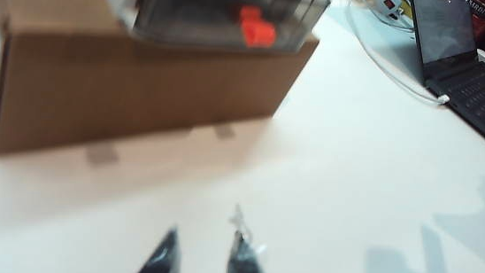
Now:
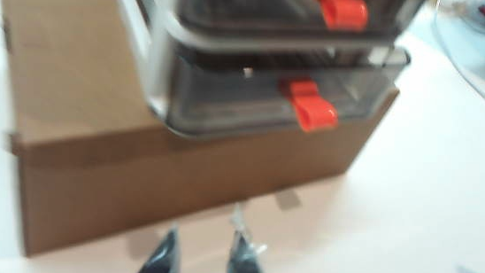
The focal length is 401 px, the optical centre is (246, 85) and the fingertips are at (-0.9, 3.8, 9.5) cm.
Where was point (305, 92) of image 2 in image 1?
[252, 15]
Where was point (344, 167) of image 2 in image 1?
[272, 111]
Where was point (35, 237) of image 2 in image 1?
[5, 134]
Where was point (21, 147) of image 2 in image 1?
[8, 29]
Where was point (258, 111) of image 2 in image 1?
[213, 30]
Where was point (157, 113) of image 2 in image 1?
[126, 23]
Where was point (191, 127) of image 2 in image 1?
[158, 36]
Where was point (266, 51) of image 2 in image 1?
out of view
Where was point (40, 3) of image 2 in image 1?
out of view
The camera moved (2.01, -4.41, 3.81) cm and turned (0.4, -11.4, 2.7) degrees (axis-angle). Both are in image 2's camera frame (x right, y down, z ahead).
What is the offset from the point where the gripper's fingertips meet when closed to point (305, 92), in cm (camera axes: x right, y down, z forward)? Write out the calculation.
In image 1: (252, 15)
Lens distortion: small
Without the rotation = (252, 15) rotated by (-0.4, 11.4, -2.7) degrees = (330, 14)
Parallax in y = 14 - 92 = -78 px
Pixels from centre = 14 - 85 = -71 px
Depth = (focal length * move down - pixels from centre * move ahead) / parallax = (401 * (-4.41) - (-71) * 3.81) / (-78) = (-1768.41 - (-270.51)) / (-78) = -1497.9 / (-78) = 19.2 cm
Right of the camera = (x - centre x) * depth / focal length = (305 - 246) * 19.2 / 401 = 2.8 cm
Down from the camera = (y - centre y) * depth / focal length = (92 - 85) * 19.2 / 401 = 0.3 cm
From the fingertips = (right, down, depth) - fingertips = (2.8, 0.3, 19.2) - (-0.9, 3.8, 9.5) = (3.7, -3.5, 9.7) cm
Between the fingers? no
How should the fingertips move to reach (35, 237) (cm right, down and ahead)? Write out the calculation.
In image 1: (5, 134)
Lens distortion: small
Without the rotation = (5, 134) rotated by (-0.4, 11.4, -2.7) degrees = (105, 141)
Parallax in y = 141 - 237 = -96 px
Pixels from centre = 141 - 85 = 56 px
Depth = (focal length * move down - pixels from centre * move ahead) / parallax = (401 * (-4.41) - 56 * 3.81) / (-96) = (-1768.41 - 213.36) / (-96) = -1981.77 / (-96) = 20.6 cm
Right of the camera ≈ -10.7 cm
Down from the camera ≈ 7.7 cm
From the fingertips = (right, down, depth) - fingertips = (-10.7, 7.7, 20.6) - (-0.9, 3.8, 9.5) = (-9.8, 3.9, 11.1) cm
Between the fingers? no
